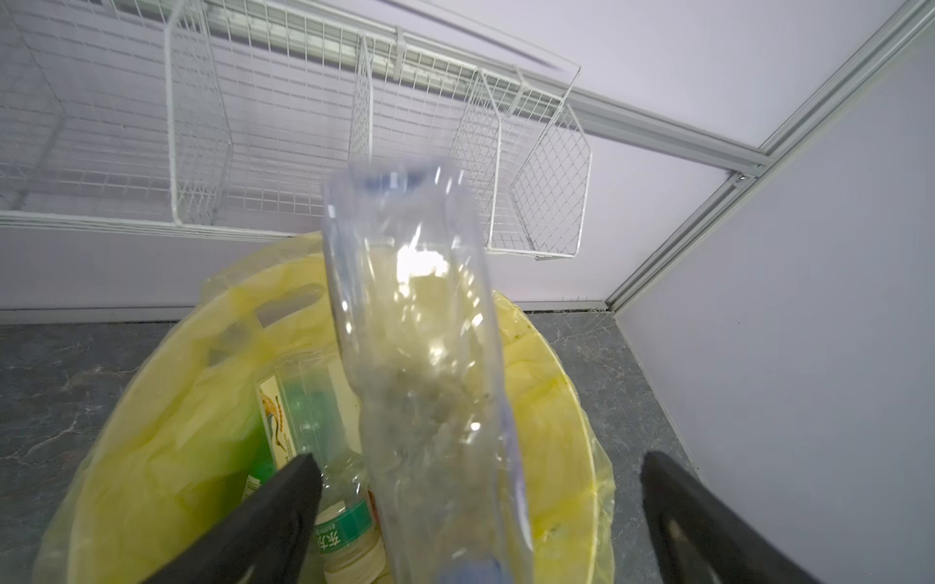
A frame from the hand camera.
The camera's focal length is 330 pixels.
how much left or right till im lined up with the bin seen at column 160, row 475
I need it in mm. No need to be exact. Leave out the unit. Count left as positive.
151

At what distance from the camera does the bin appear (mm)? No need to be exact. Leave out the unit.
159

